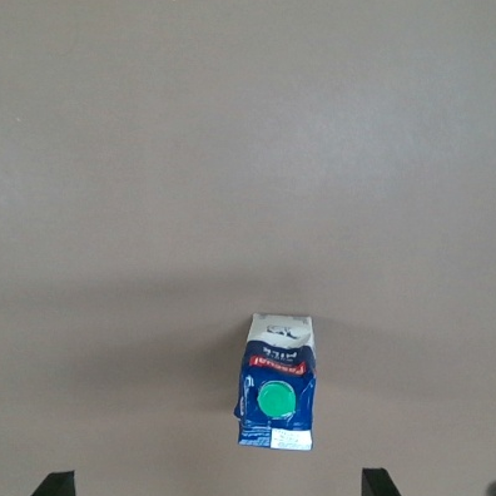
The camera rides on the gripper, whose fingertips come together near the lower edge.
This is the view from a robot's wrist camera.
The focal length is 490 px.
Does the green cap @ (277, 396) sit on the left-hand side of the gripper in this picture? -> No.
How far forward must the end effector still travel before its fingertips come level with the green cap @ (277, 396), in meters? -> 0.289
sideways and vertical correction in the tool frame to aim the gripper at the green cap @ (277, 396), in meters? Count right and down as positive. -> 0.038, 0.064
